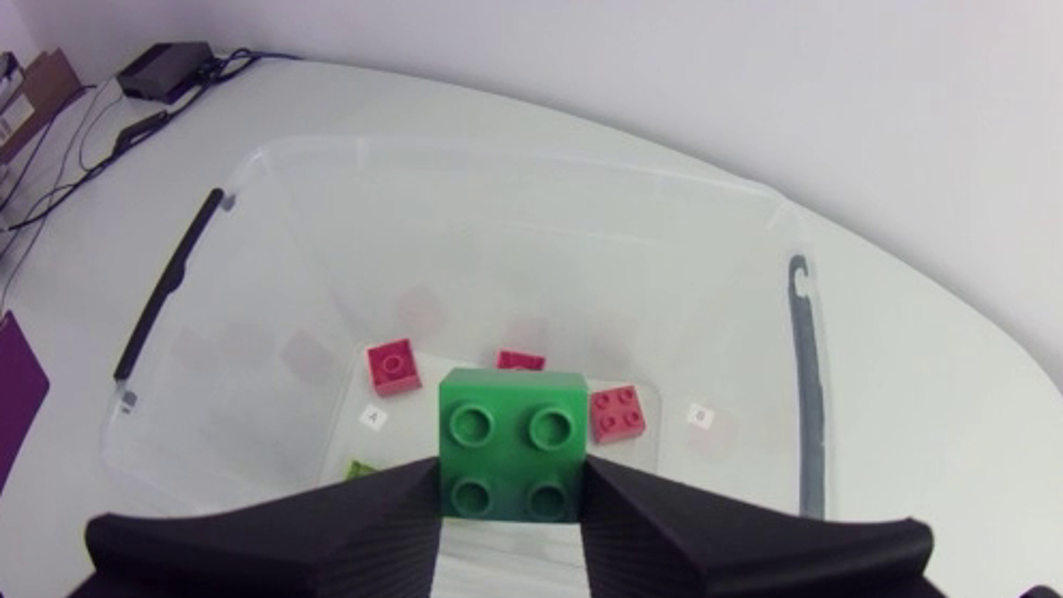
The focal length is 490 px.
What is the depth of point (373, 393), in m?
0.346
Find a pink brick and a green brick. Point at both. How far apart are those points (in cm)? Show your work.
Pink brick: pixel (614, 406), depth ≈ 31.1 cm
Green brick: pixel (515, 410), depth ≈ 9.7 cm
Difference in the image plane ≈ 7.0 cm
Depth difference = 31.1 - 9.7 = 21.4 cm
Straight-line distance = sqrt(difference in the image plane^2 + depth difference^2) = sqrt(7.0^2 + 21.4^2) = 22.5 cm
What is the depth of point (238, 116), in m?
0.540
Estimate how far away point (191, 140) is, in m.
0.527
